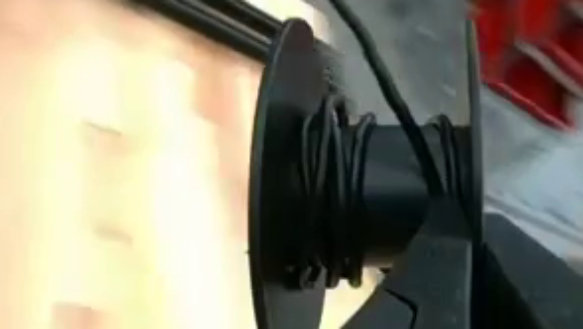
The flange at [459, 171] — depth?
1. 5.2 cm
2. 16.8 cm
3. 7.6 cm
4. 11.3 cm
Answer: 4
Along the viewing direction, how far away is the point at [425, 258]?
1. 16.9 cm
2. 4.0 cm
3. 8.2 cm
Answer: 3
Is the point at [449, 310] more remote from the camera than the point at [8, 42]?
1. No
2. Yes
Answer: 1
